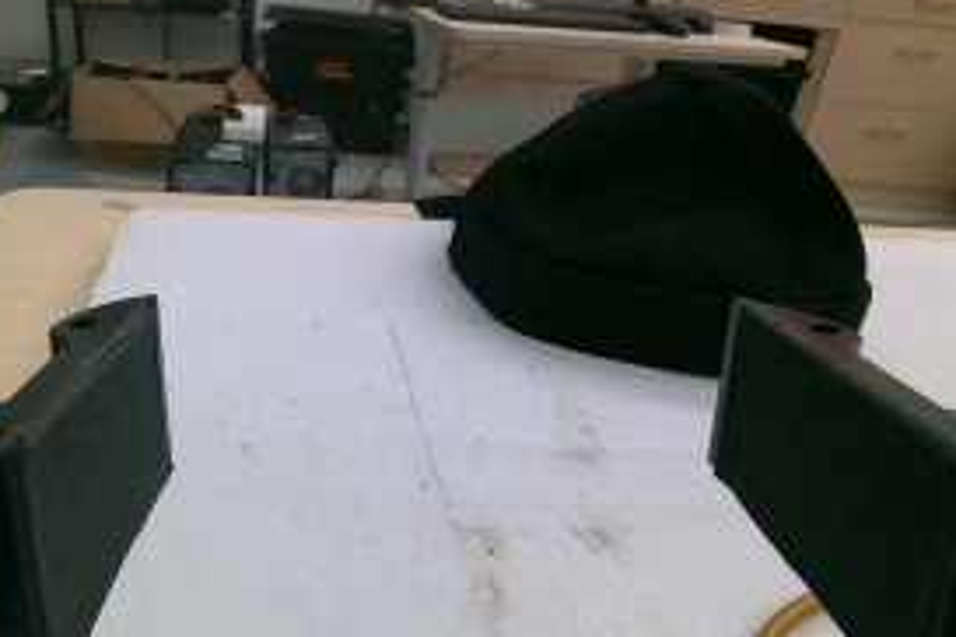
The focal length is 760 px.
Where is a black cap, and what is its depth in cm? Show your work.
Position in the image: (663, 211)
Endpoints: (474, 289), (828, 177)
Apparent span = sqrt((828 - 474)^2 + (289 - 177)^2) = 371 px
Physical span ≈ 16.0 cm
Distance = focal length * physical span / apparent span = 760 * 16.0 / 371 = 32.8 cm
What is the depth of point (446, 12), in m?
1.57
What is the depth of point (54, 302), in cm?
38.0
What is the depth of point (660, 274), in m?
0.32
